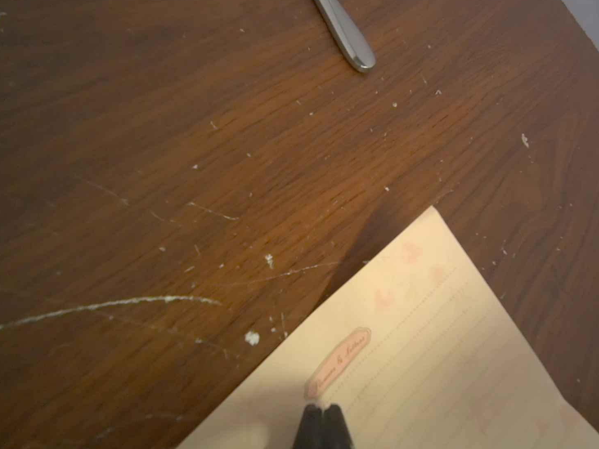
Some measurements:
### how far is the point at (548, 135) from the point at (364, 344) in real life
About 219 millimeters, straight-line.

### Who's closer to the camera, the point at (364, 344) or the point at (548, 135)?
That would be the point at (364, 344).

### What is the distance between the camera and the point at (25, 316)?
Close to 79 millimeters.

### Depth order question: does the point at (6, 436) come after the point at (476, 341) going away from the camera? Yes or no?
no

### What's the range from the camera to the point at (351, 222)?
It's roughly 120 millimeters from the lens.

### How far does the point at (570, 96) lie from the point of view of this shot?
Estimated at 232 millimeters.

